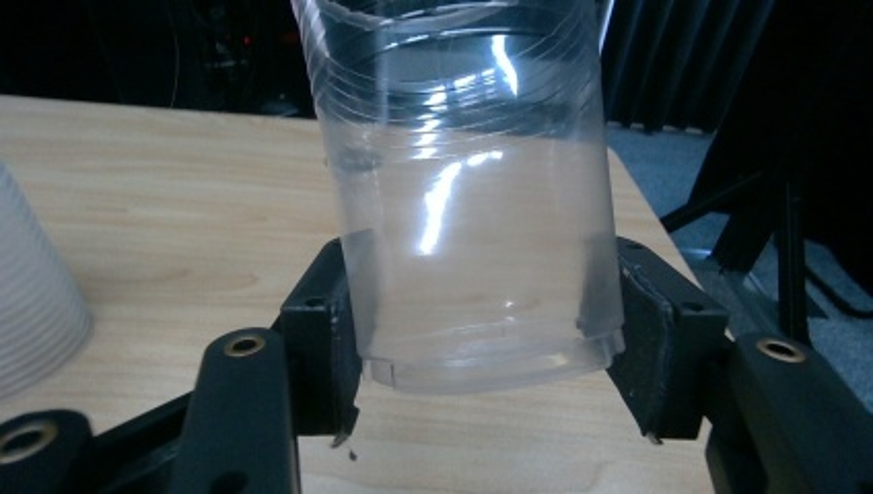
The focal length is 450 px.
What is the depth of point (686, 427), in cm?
7.4
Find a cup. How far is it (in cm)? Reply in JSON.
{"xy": [456, 83], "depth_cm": 6.8}
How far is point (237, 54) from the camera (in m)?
1.759
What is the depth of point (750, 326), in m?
1.085
